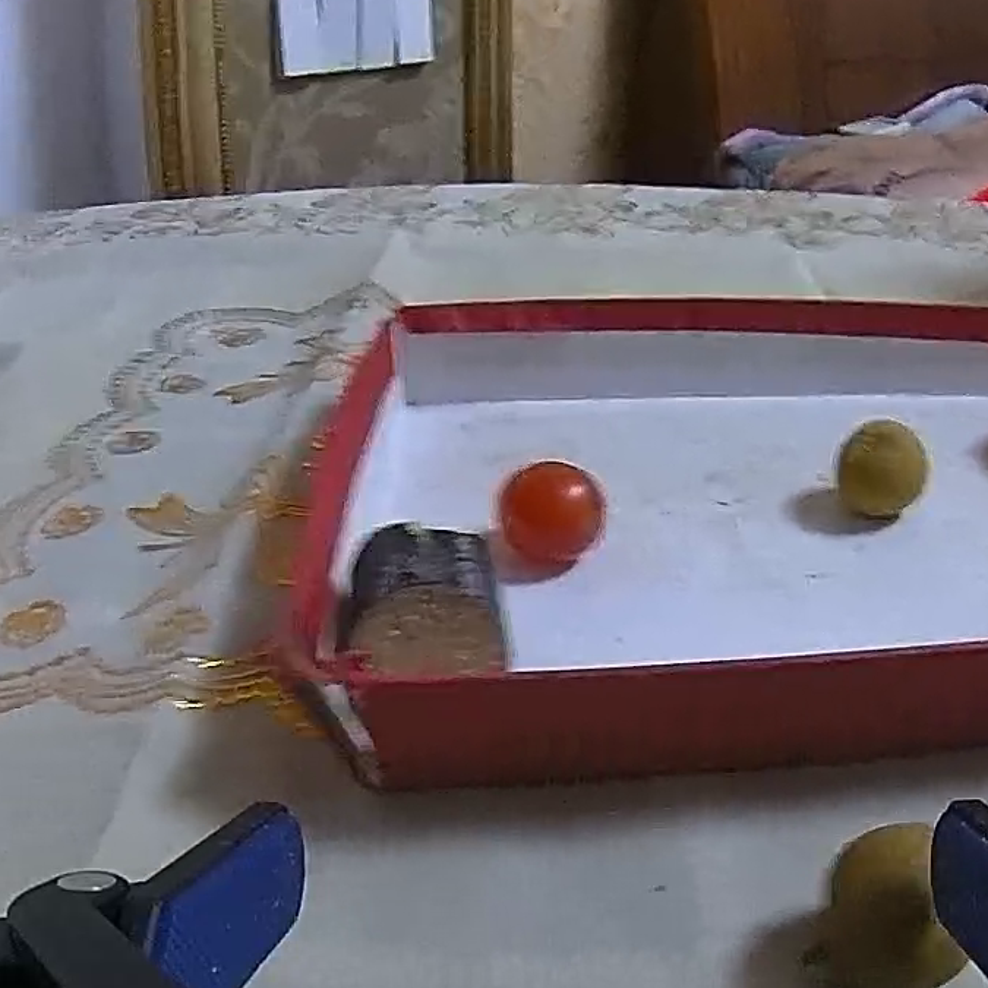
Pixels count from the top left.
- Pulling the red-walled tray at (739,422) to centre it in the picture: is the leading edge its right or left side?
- left
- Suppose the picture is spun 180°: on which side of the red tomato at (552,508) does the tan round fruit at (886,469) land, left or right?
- left
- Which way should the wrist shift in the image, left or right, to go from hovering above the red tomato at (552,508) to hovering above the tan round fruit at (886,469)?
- right
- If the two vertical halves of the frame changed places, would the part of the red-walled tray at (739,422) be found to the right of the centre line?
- no
